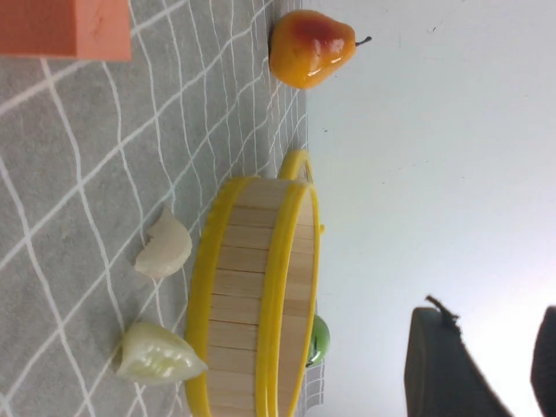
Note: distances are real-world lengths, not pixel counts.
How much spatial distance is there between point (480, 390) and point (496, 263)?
2.796ft

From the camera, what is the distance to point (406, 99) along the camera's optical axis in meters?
0.78

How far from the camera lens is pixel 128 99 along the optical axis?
0.29 m

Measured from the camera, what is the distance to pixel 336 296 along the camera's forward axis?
0.94 metres

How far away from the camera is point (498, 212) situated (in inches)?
32.50

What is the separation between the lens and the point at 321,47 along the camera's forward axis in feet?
1.73

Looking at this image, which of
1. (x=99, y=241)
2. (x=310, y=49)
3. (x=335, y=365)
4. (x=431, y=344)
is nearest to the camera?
(x=431, y=344)

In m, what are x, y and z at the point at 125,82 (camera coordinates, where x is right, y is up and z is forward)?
(-0.081, 0.068, 0.285)

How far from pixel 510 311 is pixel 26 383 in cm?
84.7

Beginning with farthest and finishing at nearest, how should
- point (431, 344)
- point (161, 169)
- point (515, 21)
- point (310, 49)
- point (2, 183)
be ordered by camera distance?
point (515, 21) → point (310, 49) → point (161, 169) → point (2, 183) → point (431, 344)

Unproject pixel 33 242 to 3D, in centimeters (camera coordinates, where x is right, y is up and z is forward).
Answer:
(-10.3, -1.5, 22.3)

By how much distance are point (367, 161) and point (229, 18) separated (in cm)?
43.6

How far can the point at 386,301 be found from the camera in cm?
92.8

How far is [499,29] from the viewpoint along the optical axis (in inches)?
28.09

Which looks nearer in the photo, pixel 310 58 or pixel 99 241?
pixel 99 241

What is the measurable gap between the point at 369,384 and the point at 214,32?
81.0 cm

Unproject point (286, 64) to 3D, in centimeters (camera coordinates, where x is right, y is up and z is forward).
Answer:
(0.9, 14.8, 54.1)

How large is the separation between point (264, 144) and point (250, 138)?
0.185 ft

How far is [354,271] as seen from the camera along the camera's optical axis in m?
0.91

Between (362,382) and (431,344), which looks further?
(362,382)

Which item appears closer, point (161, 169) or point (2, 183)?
point (2, 183)

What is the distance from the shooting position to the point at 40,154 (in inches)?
8.79

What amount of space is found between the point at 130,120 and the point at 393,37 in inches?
21.38
